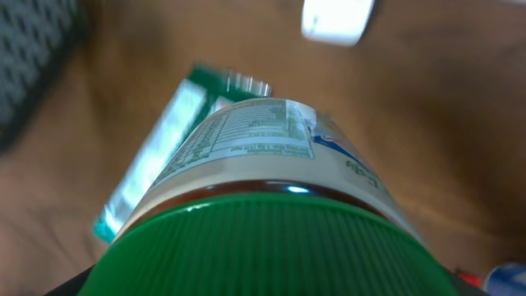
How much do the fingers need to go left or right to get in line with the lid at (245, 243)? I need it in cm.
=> Left 0.2 centimetres.
